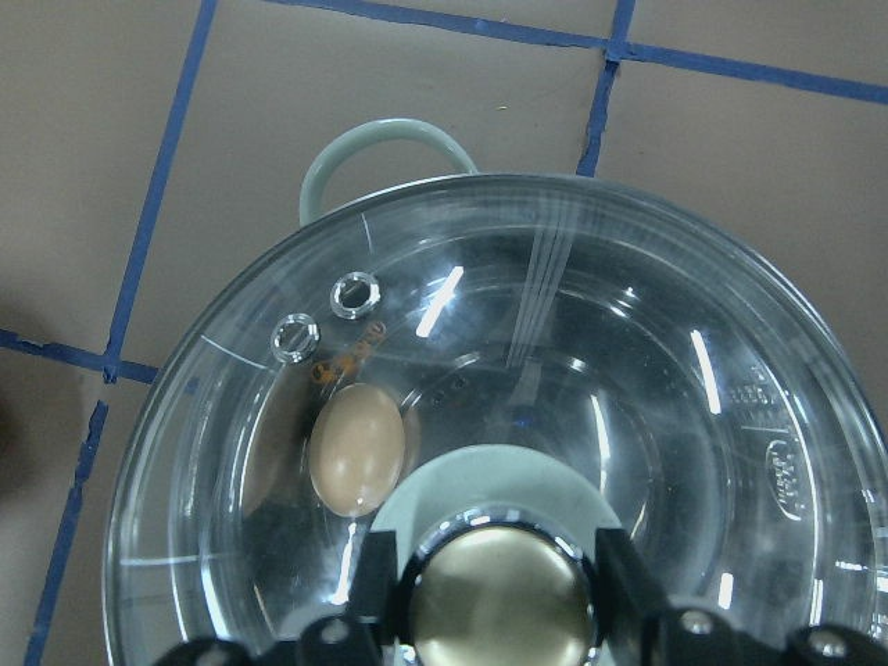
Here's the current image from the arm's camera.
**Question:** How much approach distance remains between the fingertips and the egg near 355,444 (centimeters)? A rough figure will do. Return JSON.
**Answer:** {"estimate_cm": 11}

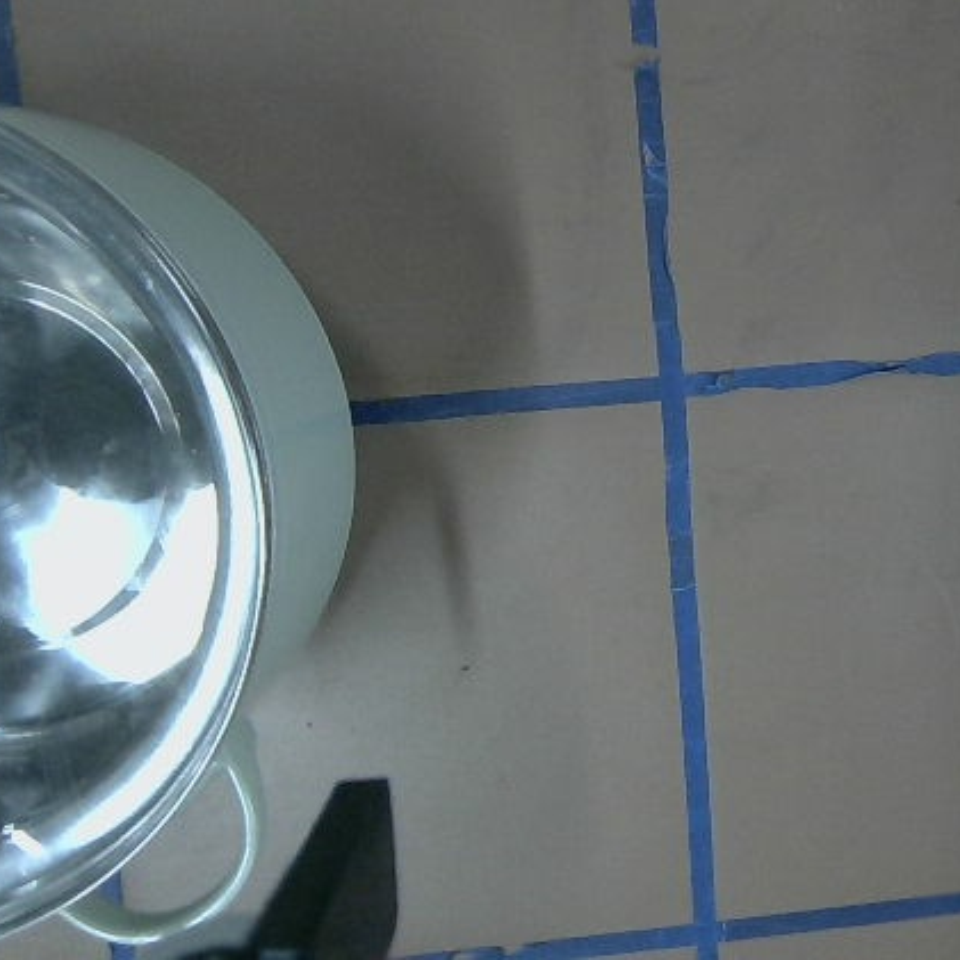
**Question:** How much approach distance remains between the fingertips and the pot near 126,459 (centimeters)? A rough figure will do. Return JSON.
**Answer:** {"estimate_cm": 22}

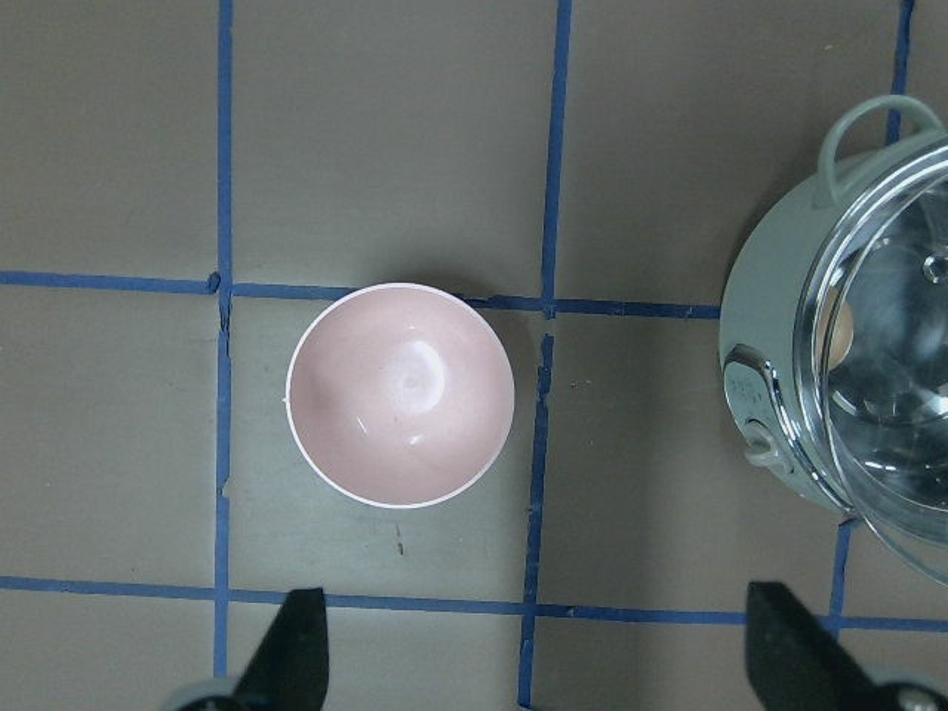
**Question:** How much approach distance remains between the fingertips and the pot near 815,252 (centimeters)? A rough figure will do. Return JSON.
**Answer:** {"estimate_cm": 23}

